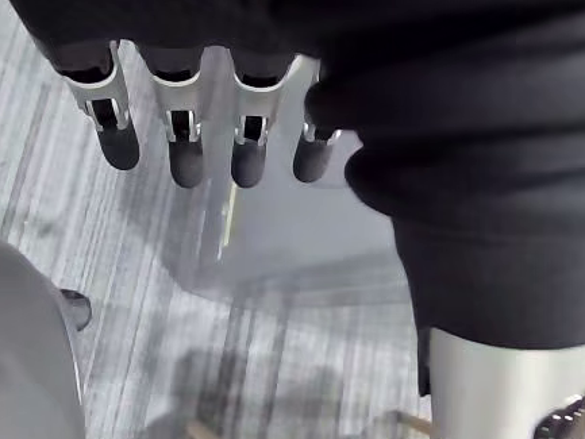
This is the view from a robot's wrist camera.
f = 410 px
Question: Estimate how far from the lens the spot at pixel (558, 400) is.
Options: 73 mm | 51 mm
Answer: 73 mm

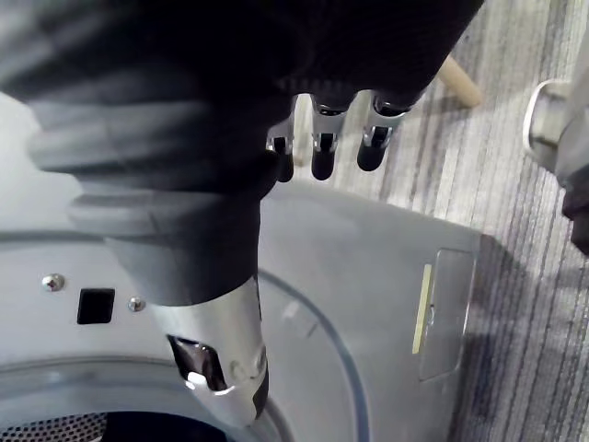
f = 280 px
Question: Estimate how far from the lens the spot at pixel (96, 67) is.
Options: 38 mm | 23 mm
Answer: 38 mm

